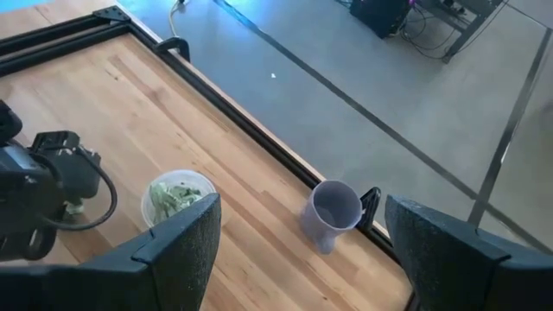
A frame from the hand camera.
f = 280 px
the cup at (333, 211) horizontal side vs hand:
right
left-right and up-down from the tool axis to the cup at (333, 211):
8.2 cm right, 21.6 cm down
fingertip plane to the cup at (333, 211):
34.6 cm
